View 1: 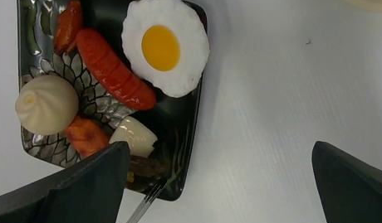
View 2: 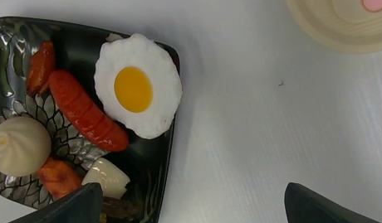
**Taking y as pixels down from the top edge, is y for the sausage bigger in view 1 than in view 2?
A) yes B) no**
B)

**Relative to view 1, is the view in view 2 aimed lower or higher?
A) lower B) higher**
B)

